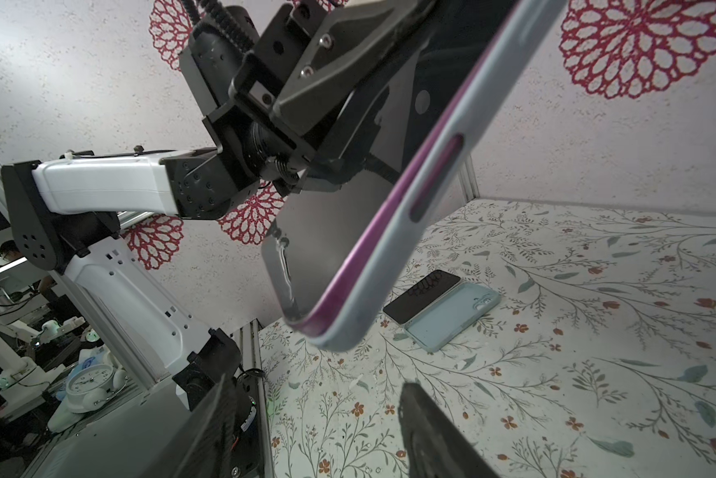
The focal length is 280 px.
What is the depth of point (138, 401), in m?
0.669
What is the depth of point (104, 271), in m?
0.360
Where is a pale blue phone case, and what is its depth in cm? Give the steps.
Pixel: (470, 300)
Edges: (416, 341), (486, 287)
Size in pixels = sqrt((486 - 416)^2 + (341 - 287)^2) = 88 px
Physical size: about 15.4 cm
Distance = focal length * physical size / size in pixels = 280 * 15.4 / 88 = 49.0 cm
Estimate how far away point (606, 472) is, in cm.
23.3
